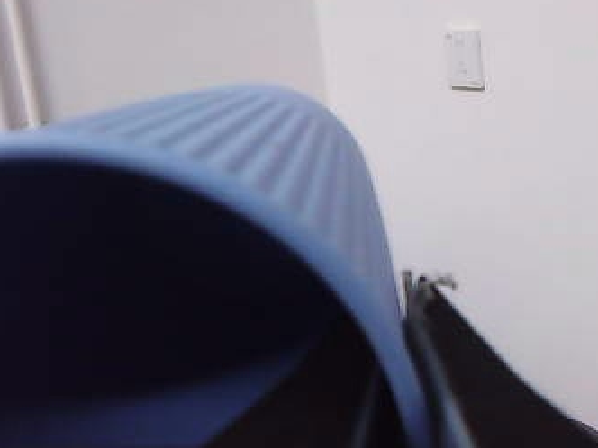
From where the picture was taken, the spot at (485, 45) is about 1.03 metres away.
The spot at (294, 261) has a depth from the camera of 0.19 metres.
The spot at (117, 17) has a depth from the camera of 1.27 metres.
